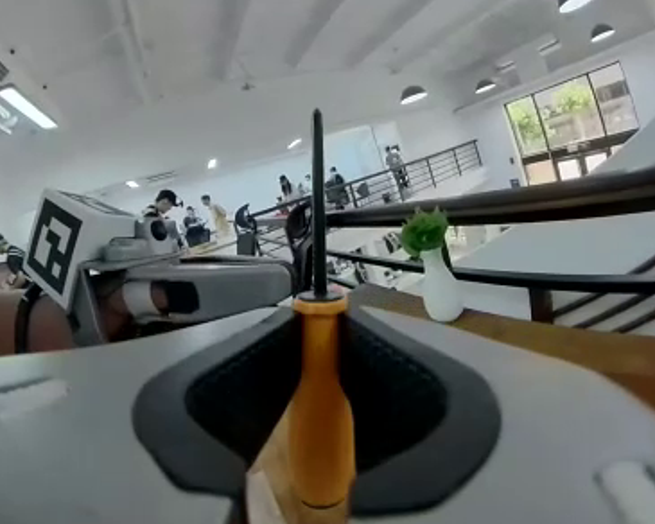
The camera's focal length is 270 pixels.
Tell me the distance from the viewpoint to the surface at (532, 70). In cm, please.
410.6
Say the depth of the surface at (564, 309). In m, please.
1.862
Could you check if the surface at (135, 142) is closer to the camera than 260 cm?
no
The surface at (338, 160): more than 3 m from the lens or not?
yes
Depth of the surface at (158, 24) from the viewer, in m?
2.188
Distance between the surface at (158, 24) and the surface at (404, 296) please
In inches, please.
158.3
